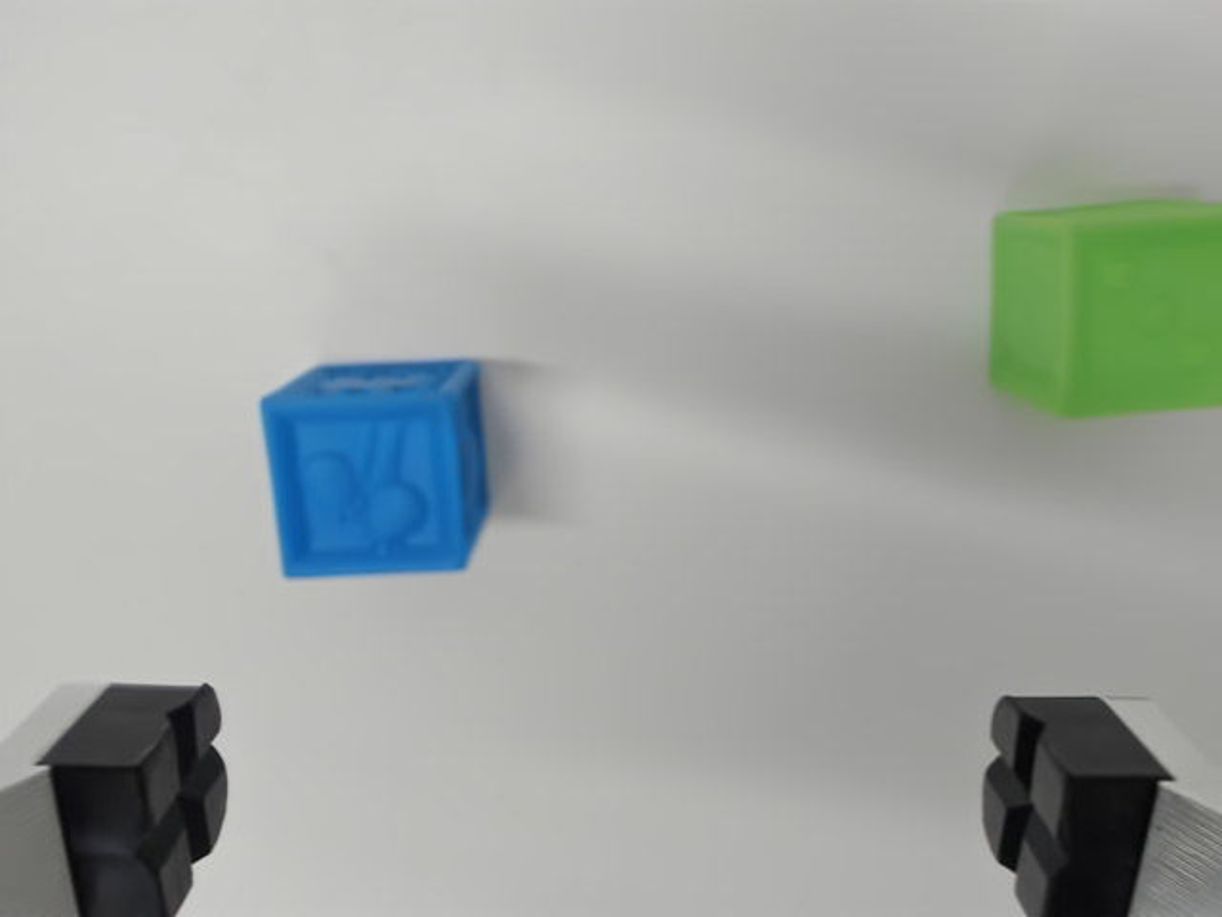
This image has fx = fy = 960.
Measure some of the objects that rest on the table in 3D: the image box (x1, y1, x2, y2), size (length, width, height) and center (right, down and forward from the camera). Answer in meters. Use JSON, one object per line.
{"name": "blue block", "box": [262, 361, 489, 577], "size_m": [0.055, 0.054, 0.053], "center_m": [-0.067, 0.000, 0.299]}

